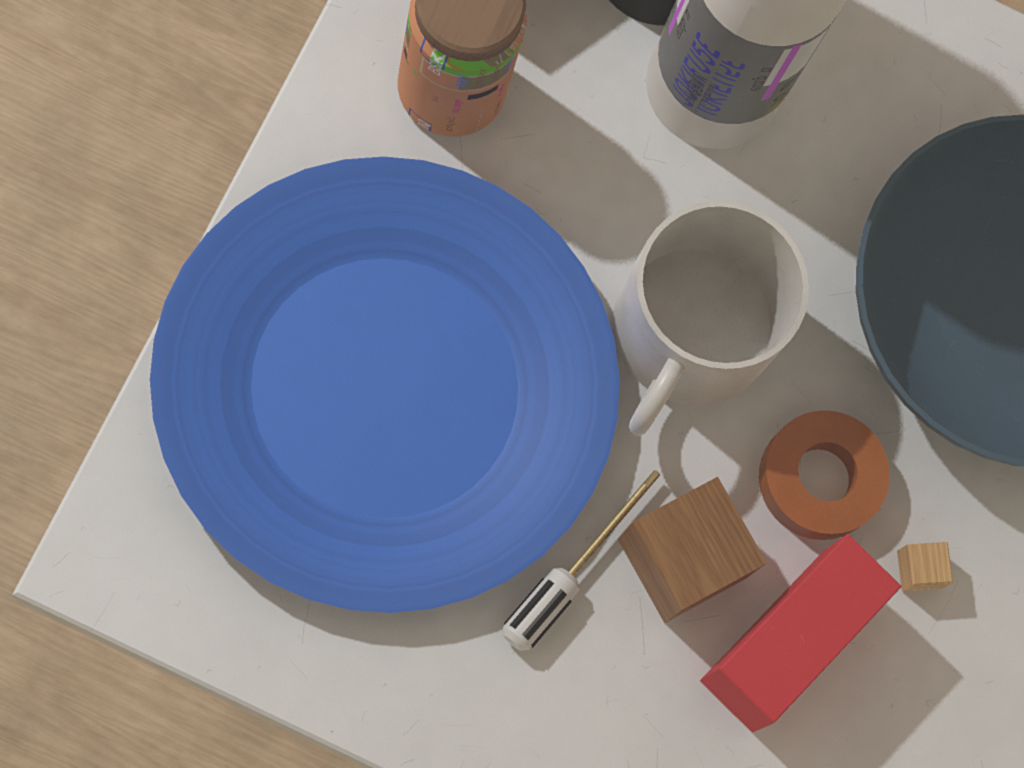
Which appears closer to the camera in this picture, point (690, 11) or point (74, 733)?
point (690, 11)

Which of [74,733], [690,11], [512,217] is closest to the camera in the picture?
[690,11]

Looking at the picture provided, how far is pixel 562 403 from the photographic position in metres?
1.209

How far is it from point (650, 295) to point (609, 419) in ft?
0.260

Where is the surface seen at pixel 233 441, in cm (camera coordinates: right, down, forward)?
(-14.5, 3.0, 118.7)

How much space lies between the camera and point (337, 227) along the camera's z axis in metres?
1.220

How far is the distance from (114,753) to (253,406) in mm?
906

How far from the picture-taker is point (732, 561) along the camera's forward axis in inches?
45.60

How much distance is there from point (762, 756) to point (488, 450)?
0.214 metres

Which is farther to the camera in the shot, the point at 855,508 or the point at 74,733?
the point at 74,733

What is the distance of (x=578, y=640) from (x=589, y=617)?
0.044ft

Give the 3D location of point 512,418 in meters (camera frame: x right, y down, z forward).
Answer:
(0.000, 0.018, 1.212)

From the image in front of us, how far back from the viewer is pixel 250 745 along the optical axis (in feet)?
6.673

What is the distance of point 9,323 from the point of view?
6.893ft

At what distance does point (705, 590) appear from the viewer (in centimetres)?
115.3

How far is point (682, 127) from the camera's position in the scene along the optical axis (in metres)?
1.249

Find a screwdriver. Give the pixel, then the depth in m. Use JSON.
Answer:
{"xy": [559, 587], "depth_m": 1.178}

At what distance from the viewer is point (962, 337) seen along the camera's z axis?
1250 millimetres
